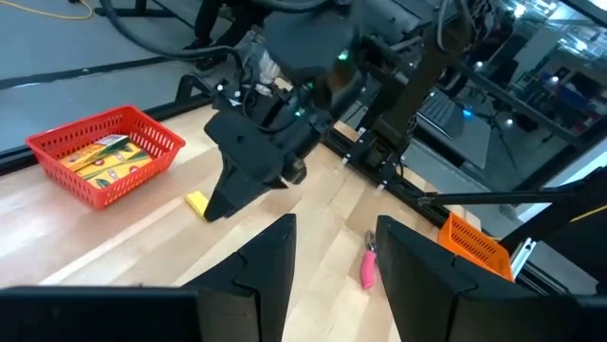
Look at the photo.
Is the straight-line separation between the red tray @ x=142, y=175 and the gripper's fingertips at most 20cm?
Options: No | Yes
No

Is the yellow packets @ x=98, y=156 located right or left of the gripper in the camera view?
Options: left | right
left

